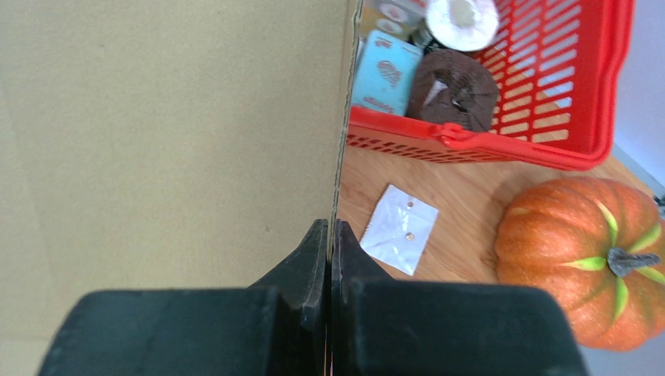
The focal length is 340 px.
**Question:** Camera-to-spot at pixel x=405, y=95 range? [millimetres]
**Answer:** 400 mm

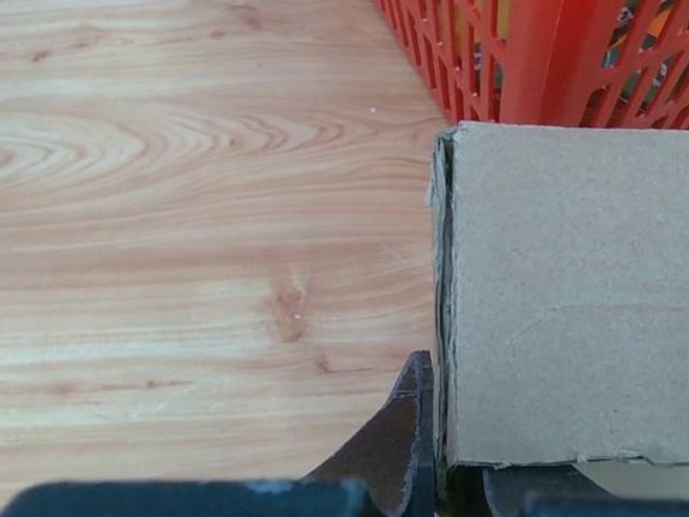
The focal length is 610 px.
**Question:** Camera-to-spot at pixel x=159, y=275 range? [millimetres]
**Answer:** 308 mm

